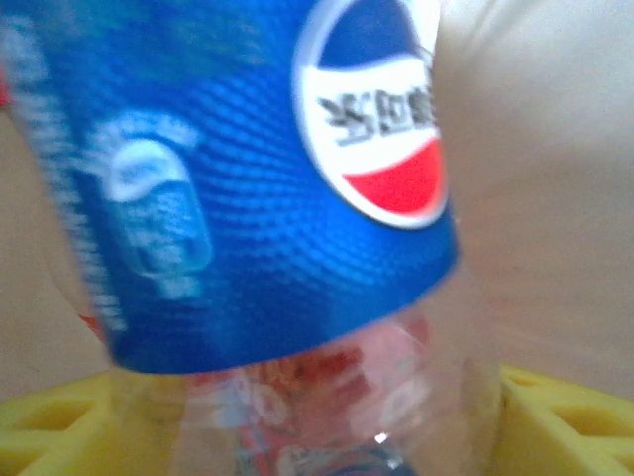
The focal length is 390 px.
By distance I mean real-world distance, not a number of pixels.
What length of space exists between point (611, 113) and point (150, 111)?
1.376ft

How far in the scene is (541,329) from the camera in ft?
0.993

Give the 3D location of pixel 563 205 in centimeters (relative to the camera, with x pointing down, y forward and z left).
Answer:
(-2.7, 32.0, -20.6)

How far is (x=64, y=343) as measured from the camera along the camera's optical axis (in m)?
0.216

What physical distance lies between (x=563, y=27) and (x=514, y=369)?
0.378 metres

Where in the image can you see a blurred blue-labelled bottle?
(248,198)

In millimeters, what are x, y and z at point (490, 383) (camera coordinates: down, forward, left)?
(30, 78, -35)

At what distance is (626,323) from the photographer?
320 millimetres

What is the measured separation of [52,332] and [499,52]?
0.385 meters

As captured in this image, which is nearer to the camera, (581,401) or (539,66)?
(581,401)

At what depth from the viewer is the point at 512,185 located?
1.022 ft

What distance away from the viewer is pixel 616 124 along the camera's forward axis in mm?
342

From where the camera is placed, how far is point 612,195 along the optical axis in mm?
332

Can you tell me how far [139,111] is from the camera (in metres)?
0.050

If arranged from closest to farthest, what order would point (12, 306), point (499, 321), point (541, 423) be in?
point (541, 423) → point (12, 306) → point (499, 321)

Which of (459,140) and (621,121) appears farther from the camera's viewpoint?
(621,121)

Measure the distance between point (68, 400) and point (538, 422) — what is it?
82mm

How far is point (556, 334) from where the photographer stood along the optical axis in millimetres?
305
